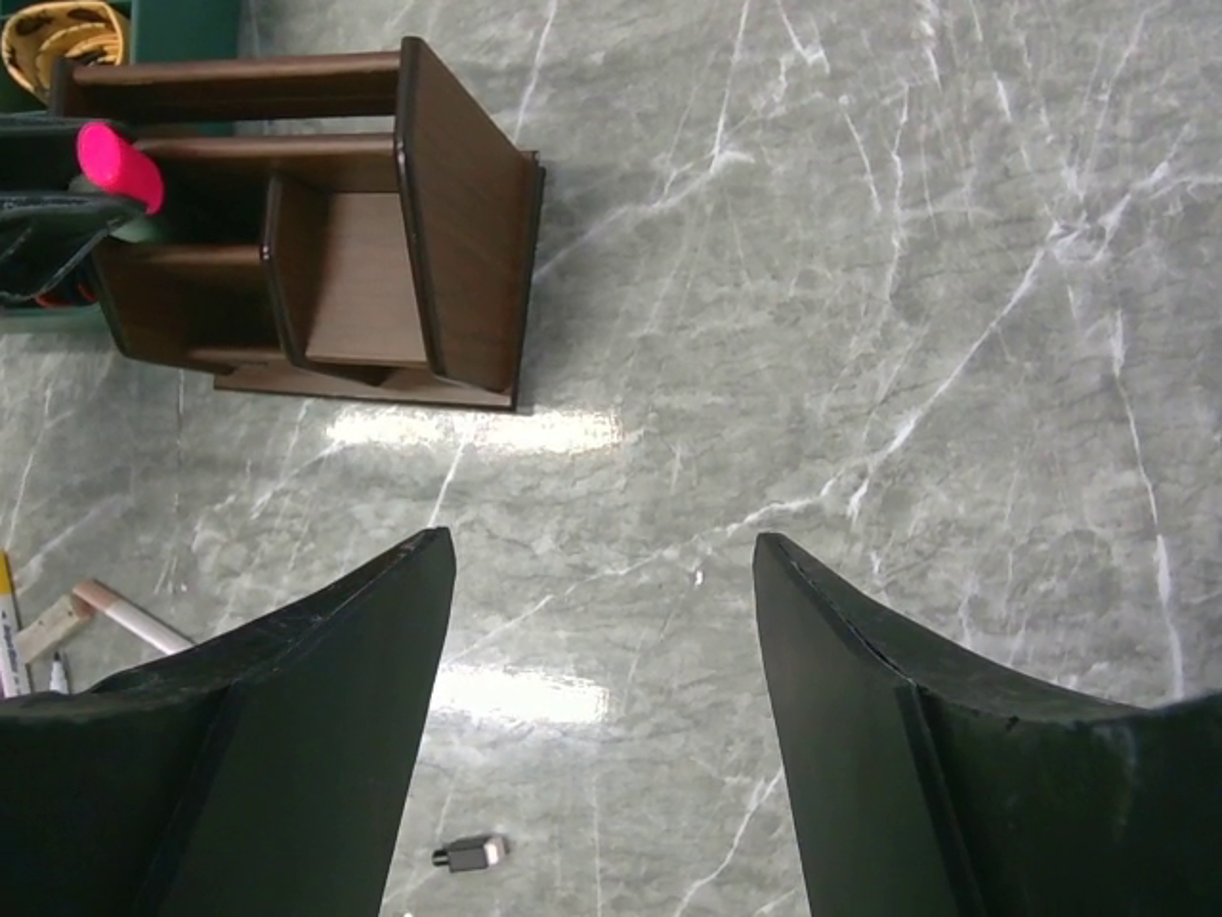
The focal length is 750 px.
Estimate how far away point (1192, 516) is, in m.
0.352
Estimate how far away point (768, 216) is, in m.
0.402
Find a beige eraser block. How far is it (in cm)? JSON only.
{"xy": [65, 616], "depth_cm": 48.4}
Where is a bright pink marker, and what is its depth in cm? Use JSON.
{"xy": [117, 167], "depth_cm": 30.0}
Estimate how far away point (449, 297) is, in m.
0.343
